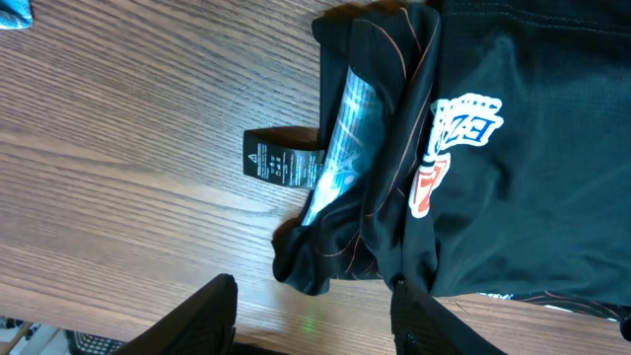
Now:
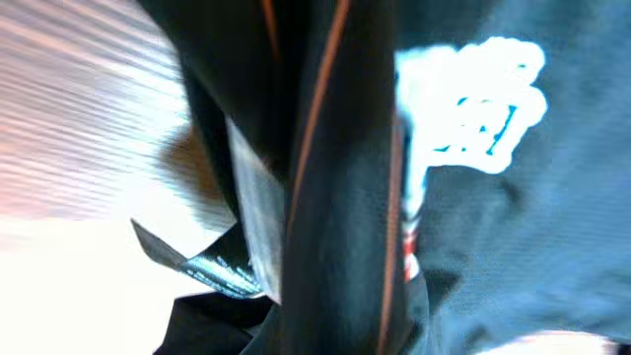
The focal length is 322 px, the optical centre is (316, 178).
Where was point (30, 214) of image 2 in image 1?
[191, 181]
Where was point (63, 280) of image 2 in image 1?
[196, 226]
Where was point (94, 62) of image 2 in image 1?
[241, 102]
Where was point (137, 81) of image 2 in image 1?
[259, 111]
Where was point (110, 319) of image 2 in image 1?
[215, 259]
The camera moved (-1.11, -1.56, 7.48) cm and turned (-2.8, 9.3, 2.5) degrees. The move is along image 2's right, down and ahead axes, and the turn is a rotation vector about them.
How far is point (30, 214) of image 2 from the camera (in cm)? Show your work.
Same point in image 1: (191, 181)
Lens distortion: small
With the camera's turn undone = (191, 181) rotated by (2.8, -9.3, -2.5) degrees = (126, 172)
Disparity in x = 126 − 30 = 96 px
Pixels from centre = 126 − 316 = -190 px
Depth = (focal length × move right − pixels from centre × move ahead) ÷ disparity = (322 × (-1.11) − (-190) × 7.48) ÷ 96 = (-357.42 − (-1421.2)) ÷ 96 = 1063.78 ÷ 96 = 11.1 cm
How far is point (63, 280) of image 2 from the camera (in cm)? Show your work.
Same point in image 1: (196, 226)
Lens distortion: small
With the camera's turn undone = (196, 226) rotated by (2.8, -9.3, -2.5) degrees = (135, 220)
Disparity in x = 135 − 63 = 72 px
Pixels from centre = 135 − 316 = -181 px
Depth = (focal length × move right − pixels from centre × move ahead) ÷ disparity = (322 × (-1.11) − (-181) × 7.48) ÷ 72 = (-357.42 − (-1353.88)) ÷ 72 = 996.46 ÷ 72 = 13.8 cm
